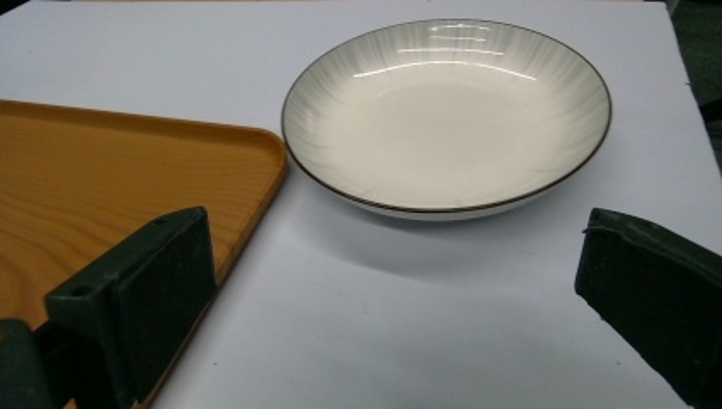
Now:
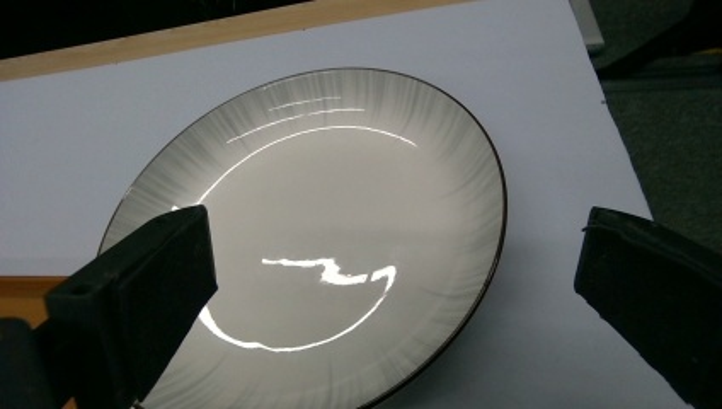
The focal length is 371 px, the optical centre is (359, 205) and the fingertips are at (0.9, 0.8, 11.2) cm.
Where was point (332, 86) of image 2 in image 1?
[468, 30]
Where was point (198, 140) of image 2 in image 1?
[353, 53]
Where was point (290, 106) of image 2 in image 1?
[426, 41]
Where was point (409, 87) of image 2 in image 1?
[533, 38]
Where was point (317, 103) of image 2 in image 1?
[450, 40]
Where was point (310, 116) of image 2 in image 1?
[443, 51]
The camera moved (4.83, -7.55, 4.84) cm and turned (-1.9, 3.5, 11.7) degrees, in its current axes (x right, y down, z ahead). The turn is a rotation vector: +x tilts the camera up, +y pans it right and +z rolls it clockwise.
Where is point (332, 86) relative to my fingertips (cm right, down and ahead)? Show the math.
Match in image 1: (468, 30)
Lens distortion: small
With the camera's turn undone = (468, 30) rotated by (1.9, -3.5, -11.7) degrees = (407, 1)
Shift in y = 1 - 86 = -85 px
Pixels from centre = 1 - 205 = -204 px
Depth = (focal length * move down - pixels from centre * move ahead) / shift = (371 * (-7.55) - (-204) * 4.84) / (-85) = (-2801.05 - (-987.36)) / (-85) = -1813.69 / (-85) = 21.3 cm
Right of the camera = (x - centre x) * depth / focal length = (332 - 359) * 21.3 / 371 = -1.6 cm
Down from the camera = (y - centre y) * depth / focal length = (86 - 205) * 21.3 / 371 = -6.8 cm
Offset = (right, down, depth) - fingertips = (-1.6, -6.8, 21.3) - (0.9, 0.8, 11.2) = (-2.5, -7.6, 10.1) cm
Between the fingers? no
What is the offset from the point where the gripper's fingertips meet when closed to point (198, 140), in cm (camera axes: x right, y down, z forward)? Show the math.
Match in image 1: (353, 53)
Lens distortion: small
With the camera's turn undone = (353, 53) rotated by (1.9, -3.5, -11.7) degrees = (298, 44)
Shift in x = 298 - 198 = 100 px
Pixels from centre = 298 - 359 = -61 px
Depth = (focal length * move right - pixels from centre * move ahead) / shift = (371 * 4.83 - (-61) * 4.84) / 100 = (1791.93 - (-295.24)) / 100 = 2087.17 / 100 = 20.9 cm
Right of the camera = (x - centre x) * depth / focal length = (198 - 359) * 20.9 / 371 = -9.1 cm
Down from the camera = (y - centre y) * depth / focal length = (140 - 205) * 20.9 / 371 = -3.7 cm
Offset = (right, down, depth) - fingertips = (-9.1, -3.7, 20.9) - (0.9, 0.8, 11.2) = (-10.0, -4.5, 9.7) cm
Between the fingers? no
